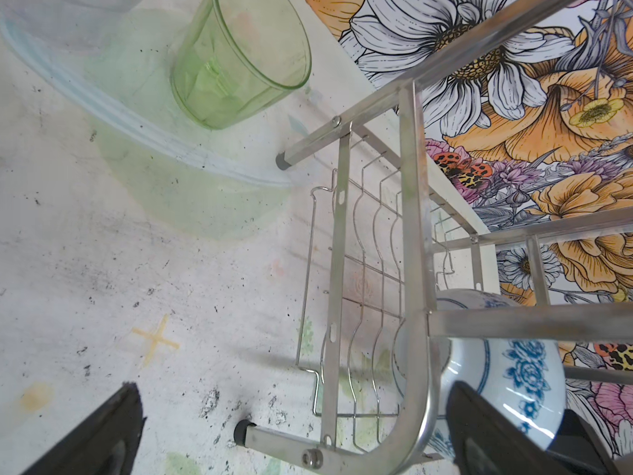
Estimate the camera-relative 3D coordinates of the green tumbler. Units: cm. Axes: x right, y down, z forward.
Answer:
-3.7, -8.9, 20.0
